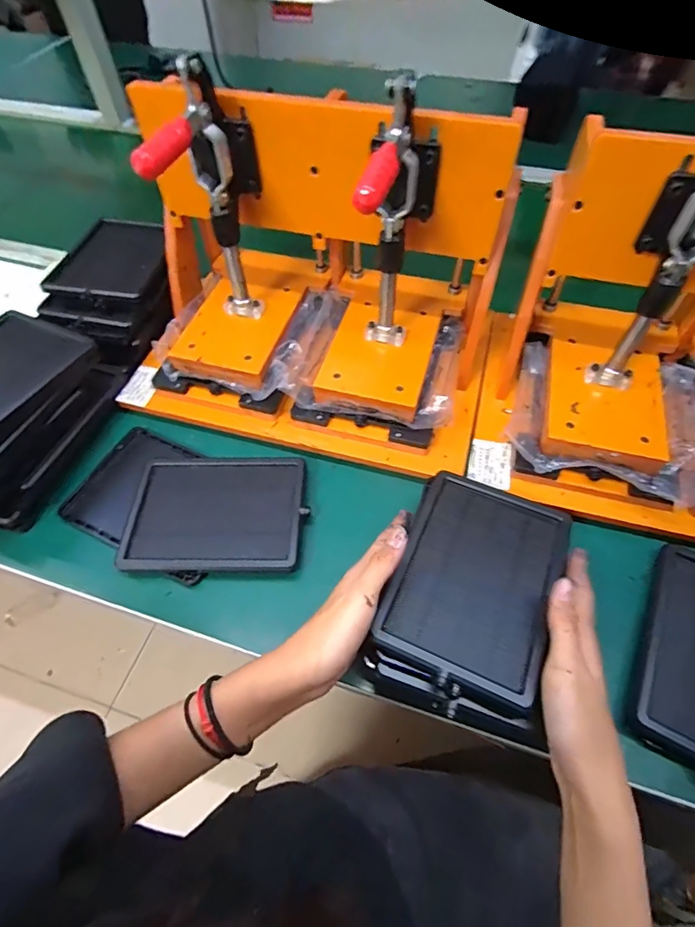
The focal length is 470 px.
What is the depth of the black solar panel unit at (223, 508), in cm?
44.5
